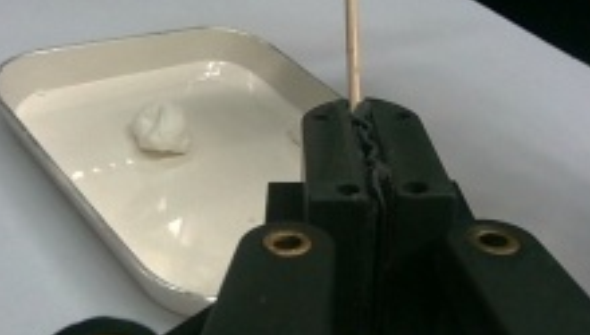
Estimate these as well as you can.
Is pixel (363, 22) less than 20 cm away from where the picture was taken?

no

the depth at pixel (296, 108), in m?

0.311 m

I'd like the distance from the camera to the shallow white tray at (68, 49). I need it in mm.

259 mm

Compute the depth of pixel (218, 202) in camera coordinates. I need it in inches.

9.3 in

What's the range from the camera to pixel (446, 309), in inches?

3.1 in

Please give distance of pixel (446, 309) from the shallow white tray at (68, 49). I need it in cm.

22.9 cm

